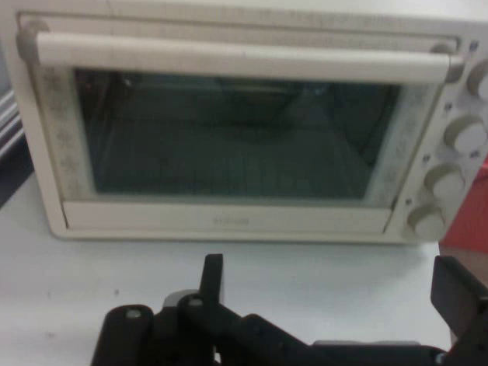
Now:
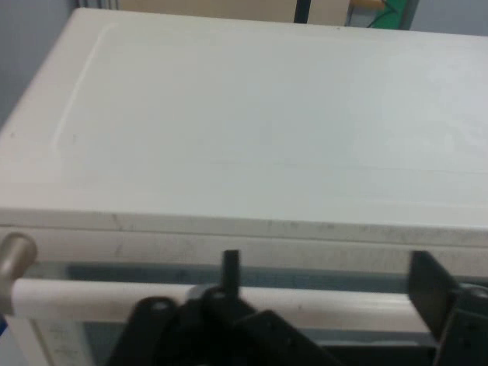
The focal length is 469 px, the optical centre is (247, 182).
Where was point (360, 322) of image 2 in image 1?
[288, 67]
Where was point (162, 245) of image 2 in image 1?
[143, 32]
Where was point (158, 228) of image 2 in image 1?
[141, 14]
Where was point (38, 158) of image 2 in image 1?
out of view
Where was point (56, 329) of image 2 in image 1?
[62, 133]
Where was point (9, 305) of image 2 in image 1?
[34, 50]
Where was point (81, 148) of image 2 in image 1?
out of view
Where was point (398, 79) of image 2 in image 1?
out of view
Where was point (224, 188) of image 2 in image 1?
out of view
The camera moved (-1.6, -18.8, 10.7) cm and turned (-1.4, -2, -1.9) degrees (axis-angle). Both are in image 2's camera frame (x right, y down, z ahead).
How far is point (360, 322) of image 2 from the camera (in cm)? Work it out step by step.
In image 1: (288, 67)
Lens distortion: small
With the camera's turn undone = (288, 67) rotated by (1.4, 2, 1.9) degrees = (309, 56)
Disparity in y = 56 − 322 = -266 px
Pixels from centre = 56 − 182 = -126 px
Depth = (focal length × move down − pixels from centre × move ahead) / disparity = (469 × (-18.8) − (-126) × 10.7) / (-266) = (-8817.2 − (-1348.2)) / (-266) = -7469 / (-266) = 28.1 cm
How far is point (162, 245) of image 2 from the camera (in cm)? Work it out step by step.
In image 1: (143, 32)
Lens distortion: small
With the camera's turn undone = (143, 32) rotated by (1.4, 2, 1.9) degrees = (164, 17)
Disparity in y = 17 − 245 = -228 px
Pixels from centre = 17 − 182 = -165 px
Depth = (focal length × move down − pixels from centre × move ahead) / disparity = (469 × (-18.8) − (-165) × 10.7) / (-228) = (-8817.2 − (-1765.5)) / (-228) = -7051.7 / (-228) = 30.9 cm
